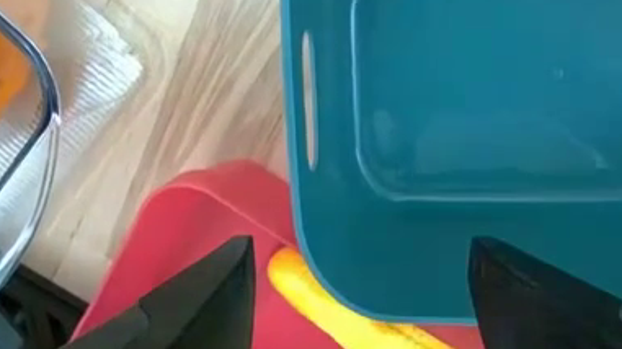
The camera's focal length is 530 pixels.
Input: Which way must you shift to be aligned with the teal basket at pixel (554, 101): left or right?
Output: My answer: right.
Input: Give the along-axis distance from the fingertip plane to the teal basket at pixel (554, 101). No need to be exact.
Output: Something like 13 centimetres.
